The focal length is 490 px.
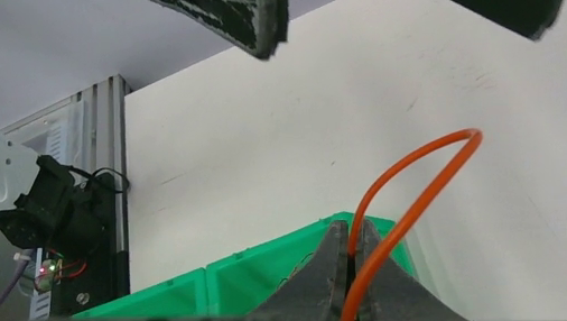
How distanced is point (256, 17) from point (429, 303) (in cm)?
5.8

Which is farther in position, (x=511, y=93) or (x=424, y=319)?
(x=511, y=93)

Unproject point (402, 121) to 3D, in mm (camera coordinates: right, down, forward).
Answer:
(144, -47, 568)

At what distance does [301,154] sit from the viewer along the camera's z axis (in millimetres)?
601

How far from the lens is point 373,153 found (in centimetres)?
55.9

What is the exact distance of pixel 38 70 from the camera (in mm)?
829

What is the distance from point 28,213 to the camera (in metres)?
0.557

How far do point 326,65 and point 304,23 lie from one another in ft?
0.363

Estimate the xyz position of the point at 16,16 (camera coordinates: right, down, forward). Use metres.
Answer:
(-0.376, -0.205, 0.759)

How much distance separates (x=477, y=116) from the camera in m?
0.531

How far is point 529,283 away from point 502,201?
0.291ft

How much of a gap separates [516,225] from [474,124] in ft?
0.439

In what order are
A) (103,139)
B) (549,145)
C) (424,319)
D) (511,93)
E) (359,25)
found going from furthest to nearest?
(103,139) → (359,25) → (511,93) → (549,145) → (424,319)

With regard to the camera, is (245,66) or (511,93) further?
(245,66)

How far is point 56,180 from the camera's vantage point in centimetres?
58.9

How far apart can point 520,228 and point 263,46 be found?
431mm

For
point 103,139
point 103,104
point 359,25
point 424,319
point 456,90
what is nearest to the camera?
point 424,319

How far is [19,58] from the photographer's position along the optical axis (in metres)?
0.808

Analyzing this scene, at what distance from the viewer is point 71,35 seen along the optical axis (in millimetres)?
793

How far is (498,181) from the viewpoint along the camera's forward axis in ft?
1.565

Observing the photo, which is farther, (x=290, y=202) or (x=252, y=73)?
(x=252, y=73)

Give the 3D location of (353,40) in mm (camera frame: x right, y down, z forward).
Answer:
(101, -169, 681)

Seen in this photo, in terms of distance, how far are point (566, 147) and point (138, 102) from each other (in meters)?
0.610
